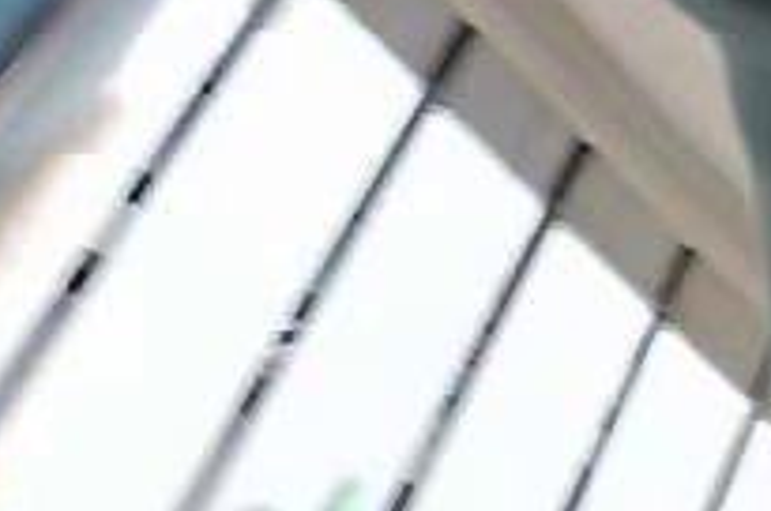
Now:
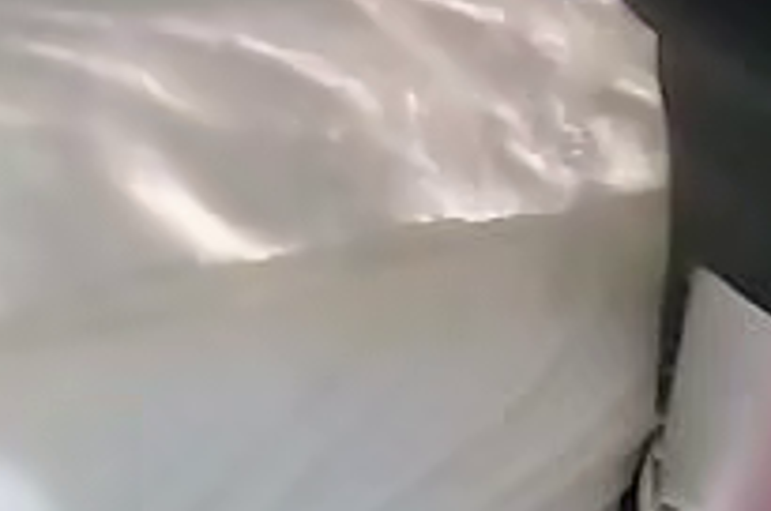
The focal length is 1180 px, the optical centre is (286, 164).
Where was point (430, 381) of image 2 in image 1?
out of view
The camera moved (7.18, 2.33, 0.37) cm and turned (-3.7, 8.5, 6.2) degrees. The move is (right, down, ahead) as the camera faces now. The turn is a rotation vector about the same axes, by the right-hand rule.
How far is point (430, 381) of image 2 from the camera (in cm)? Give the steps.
Match in image 1: out of view, so can't triangulate
Depth: about 8.6 cm
